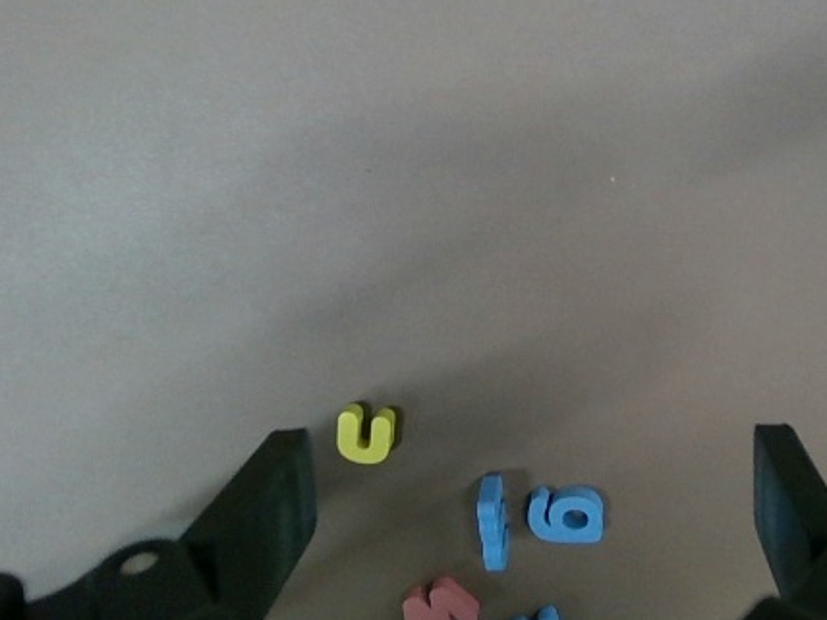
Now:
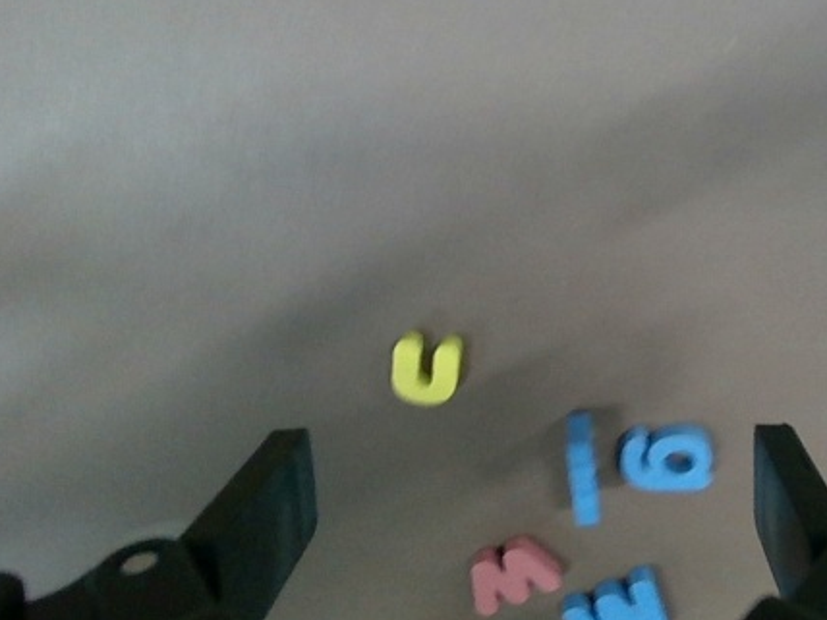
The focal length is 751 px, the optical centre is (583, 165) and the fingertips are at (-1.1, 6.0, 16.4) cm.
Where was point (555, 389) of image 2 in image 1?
[473, 454]
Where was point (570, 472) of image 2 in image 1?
[481, 526]
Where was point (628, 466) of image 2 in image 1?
[533, 521]
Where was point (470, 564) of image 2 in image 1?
[401, 600]
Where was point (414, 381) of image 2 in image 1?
[355, 444]
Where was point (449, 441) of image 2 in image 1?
[383, 496]
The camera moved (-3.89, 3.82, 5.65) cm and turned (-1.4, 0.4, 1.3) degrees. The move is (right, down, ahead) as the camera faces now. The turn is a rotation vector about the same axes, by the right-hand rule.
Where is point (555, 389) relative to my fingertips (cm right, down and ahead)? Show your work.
In image 1: (473, 454)
Lens distortion: small
Corrected for the turn = (473, 454) rotated by (1.4, -0.4, -1.3) degrees = (475, 436)
Shift in x = 475 − 555 = -80 px
Pixels from centre = 475 − 583 = -108 px
Depth = (focal length × move right − pixels from centre × move ahead) / shift = (751 × (-3.89) − (-108) × 5.65) / (-80) = (-2921.39 − (-610.2)) / (-80) = -2311.19 / (-80) = 28.9 cm
Right of the camera = (x − centre x) × depth / focal length = (555 − 583) × 28.9 / 751 = -1.1 cm
Down from the camera = (y − centre y) × depth / focal length = (389 − 165) × 28.9 / 751 = 8.6 cm
Offset = (right, down, depth) − fingertips = (-1.1, 8.6, 28.9) − (-1.1, 6.0, 16.4) = (0.0, 2.6, 12.5) cm
Would the fingertips close on that exact spot? no
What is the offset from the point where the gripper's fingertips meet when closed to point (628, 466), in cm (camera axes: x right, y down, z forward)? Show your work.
In image 1: (533, 521)
Lens distortion: small
Corrected for the turn = (533, 521) rotated by (1.4, -0.4, -1.3) degrees = (536, 500)
Shift in x = 536 − 628 = -92 px
Pixels from centre = 536 − 583 = -47 px
Depth = (focal length × move right − pixels from centre × move ahead) / shift = (751 × (-3.89) − (-47) × 5.65) / (-92) = (-2921.39 − (-265.55)) / (-92) = -2655.84 / (-92) = 28.9 cm
Right of the camera = (x − centre x) × depth / focal length = (628 − 583) × 28.9 / 751 = 1.7 cm
Down from the camera = (y − centre y) × depth / focal length = (466 − 165) × 28.9 / 751 = 11.6 cm
Offset = (right, down, depth) − fingertips = (1.7, 11.6, 28.9) − (-1.1, 6.0, 16.4) = (2.8, 5.6, 12.5) cm
Would the fingertips close on that exact spot? no
